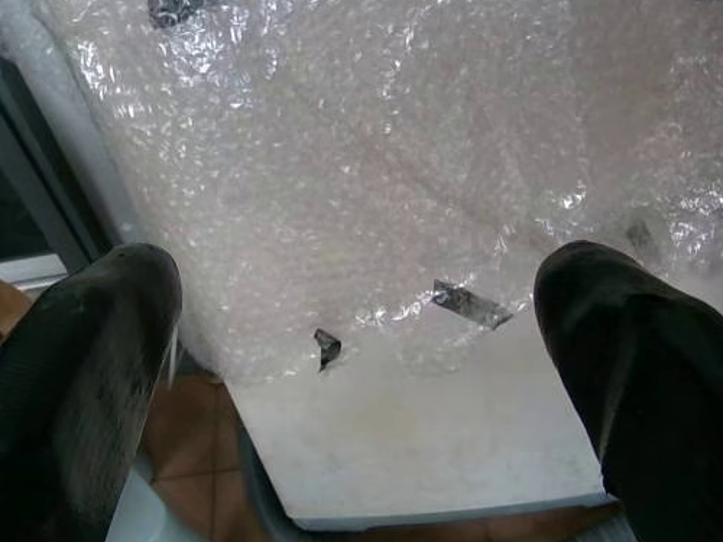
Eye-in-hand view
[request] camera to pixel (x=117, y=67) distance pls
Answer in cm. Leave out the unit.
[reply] 29.9
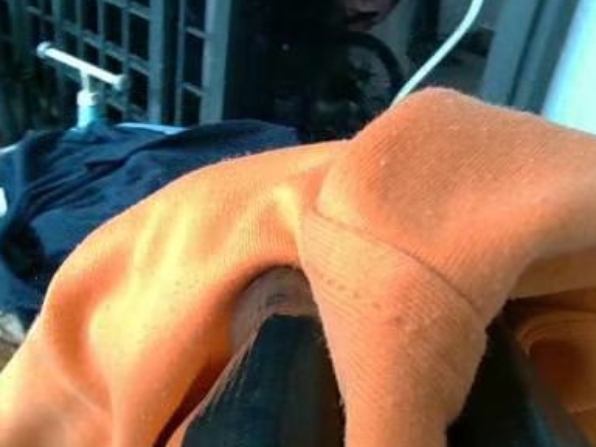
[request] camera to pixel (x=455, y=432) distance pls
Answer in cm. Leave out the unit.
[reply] 5.9
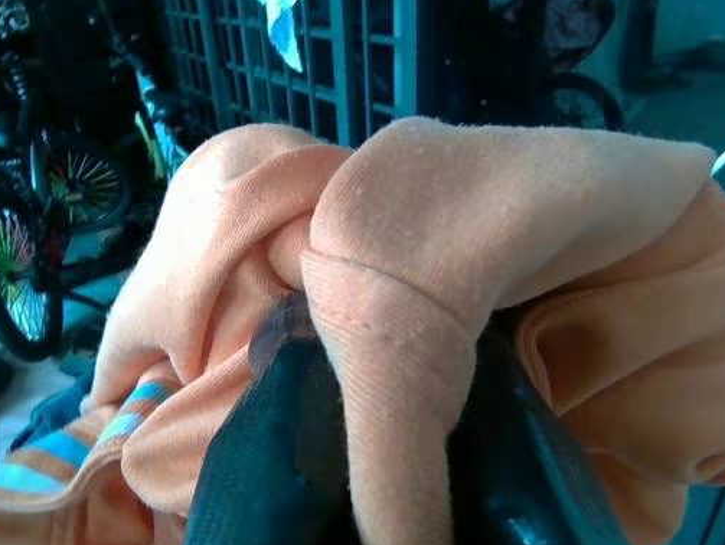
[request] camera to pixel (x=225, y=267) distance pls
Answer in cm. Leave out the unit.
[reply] 9.7
